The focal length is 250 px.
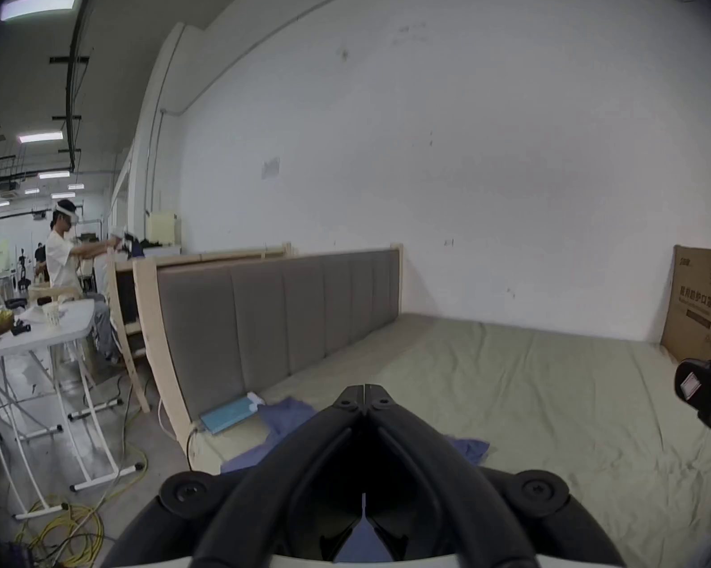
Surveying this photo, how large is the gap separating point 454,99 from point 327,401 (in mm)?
1492

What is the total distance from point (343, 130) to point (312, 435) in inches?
68.43

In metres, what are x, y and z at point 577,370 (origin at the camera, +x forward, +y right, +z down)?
(0.600, 0.734, 0.289)

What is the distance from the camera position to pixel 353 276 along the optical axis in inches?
37.70

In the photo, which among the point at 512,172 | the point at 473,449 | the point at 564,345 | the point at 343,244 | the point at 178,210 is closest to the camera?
the point at 473,449

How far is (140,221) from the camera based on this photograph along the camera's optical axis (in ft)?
9.772

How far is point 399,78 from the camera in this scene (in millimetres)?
1195

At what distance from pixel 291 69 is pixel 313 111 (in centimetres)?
64.6

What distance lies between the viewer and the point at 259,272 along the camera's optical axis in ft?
2.010

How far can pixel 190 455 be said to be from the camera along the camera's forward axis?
387mm

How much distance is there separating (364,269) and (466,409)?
0.659m

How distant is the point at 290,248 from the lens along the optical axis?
1.812 metres

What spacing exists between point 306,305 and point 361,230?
2.771ft

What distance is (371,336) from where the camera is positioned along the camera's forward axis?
3.404 feet

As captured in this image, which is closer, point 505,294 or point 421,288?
point 505,294

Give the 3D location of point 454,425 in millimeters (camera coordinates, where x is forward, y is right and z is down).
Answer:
(480, 217, 313)

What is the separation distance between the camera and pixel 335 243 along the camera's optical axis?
5.287 feet

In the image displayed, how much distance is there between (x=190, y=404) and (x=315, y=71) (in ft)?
7.171

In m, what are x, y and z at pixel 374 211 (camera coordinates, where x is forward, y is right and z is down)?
(1.432, 0.106, -0.418)

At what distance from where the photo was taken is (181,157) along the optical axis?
9.744 ft

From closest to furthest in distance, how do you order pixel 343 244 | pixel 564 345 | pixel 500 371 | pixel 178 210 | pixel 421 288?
1. pixel 500 371
2. pixel 564 345
3. pixel 421 288
4. pixel 343 244
5. pixel 178 210

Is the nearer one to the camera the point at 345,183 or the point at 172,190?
the point at 345,183
